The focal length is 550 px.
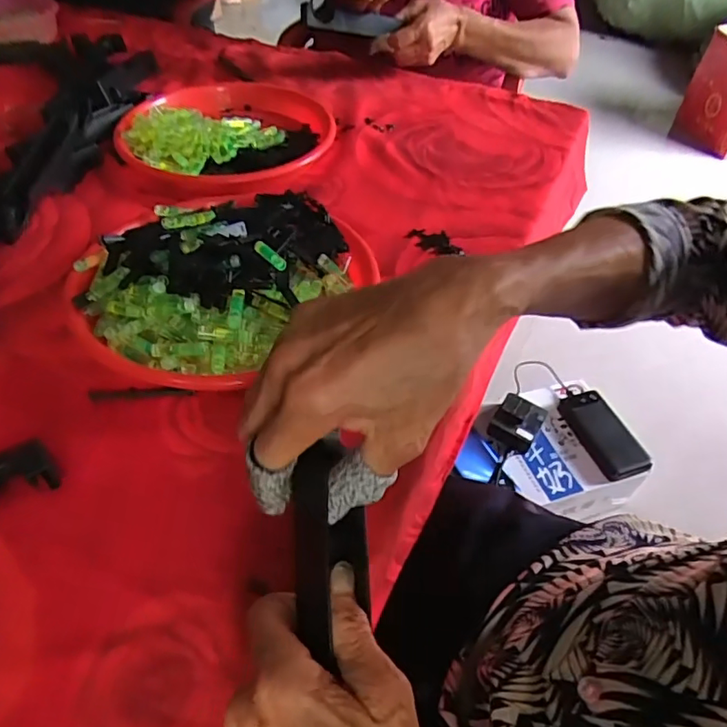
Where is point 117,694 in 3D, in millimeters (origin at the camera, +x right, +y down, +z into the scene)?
(-129, 173, 287)

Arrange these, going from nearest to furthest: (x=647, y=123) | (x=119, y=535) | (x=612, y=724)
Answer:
1. (x=612, y=724)
2. (x=119, y=535)
3. (x=647, y=123)

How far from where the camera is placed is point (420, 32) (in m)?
0.770

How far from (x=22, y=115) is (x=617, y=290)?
77.0cm

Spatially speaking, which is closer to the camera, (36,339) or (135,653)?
(135,653)

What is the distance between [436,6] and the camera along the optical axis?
0.794 m

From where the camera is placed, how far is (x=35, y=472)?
35.5 cm

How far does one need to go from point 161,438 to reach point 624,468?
0.694 metres

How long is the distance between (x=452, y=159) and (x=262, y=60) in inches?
15.35

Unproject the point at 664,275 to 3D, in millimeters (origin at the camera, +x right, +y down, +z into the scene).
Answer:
(171, -50, 312)

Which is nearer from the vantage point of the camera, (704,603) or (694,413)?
(704,603)

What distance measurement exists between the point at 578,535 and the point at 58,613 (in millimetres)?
351

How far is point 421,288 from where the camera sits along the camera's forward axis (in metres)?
0.239

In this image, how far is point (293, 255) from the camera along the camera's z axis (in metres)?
0.482

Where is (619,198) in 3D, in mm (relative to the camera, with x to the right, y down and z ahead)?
(948, -610, 2026)

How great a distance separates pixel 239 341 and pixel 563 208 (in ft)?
1.894

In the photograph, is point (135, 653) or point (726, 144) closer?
point (135, 653)

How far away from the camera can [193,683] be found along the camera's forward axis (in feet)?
0.952

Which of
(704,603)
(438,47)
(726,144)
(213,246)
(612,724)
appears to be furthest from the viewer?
(726,144)

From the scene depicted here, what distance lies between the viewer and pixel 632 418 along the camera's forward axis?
1001mm

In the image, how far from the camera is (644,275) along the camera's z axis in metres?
0.304

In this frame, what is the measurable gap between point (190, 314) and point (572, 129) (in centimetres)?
60.8

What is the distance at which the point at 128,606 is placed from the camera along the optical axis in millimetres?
316
